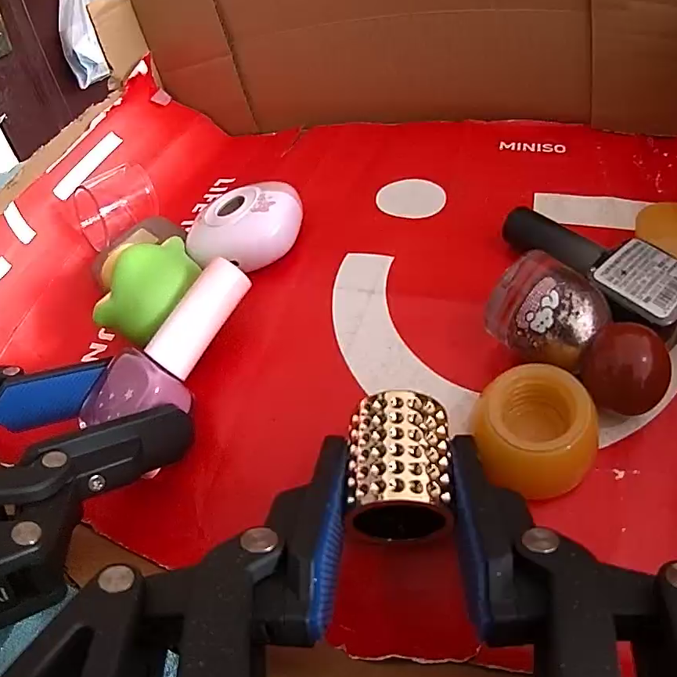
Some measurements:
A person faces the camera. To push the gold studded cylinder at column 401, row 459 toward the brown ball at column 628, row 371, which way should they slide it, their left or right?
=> left
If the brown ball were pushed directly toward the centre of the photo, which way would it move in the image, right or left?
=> left
